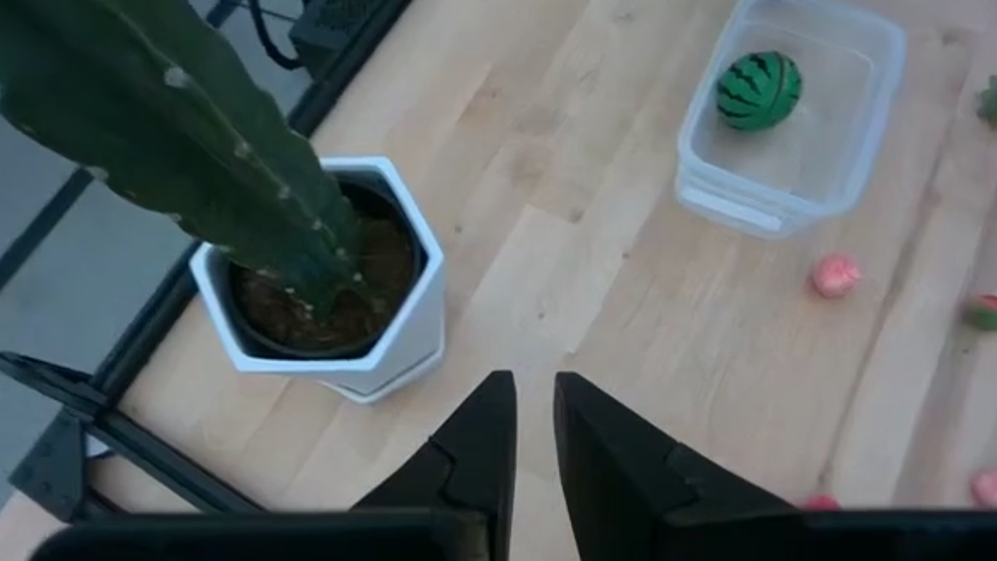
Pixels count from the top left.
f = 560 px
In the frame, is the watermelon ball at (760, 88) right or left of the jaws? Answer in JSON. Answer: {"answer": "right"}
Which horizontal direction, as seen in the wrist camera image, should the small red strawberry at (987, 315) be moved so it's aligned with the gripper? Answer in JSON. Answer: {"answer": "left"}
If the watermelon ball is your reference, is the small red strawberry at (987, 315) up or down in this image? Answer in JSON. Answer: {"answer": "down"}
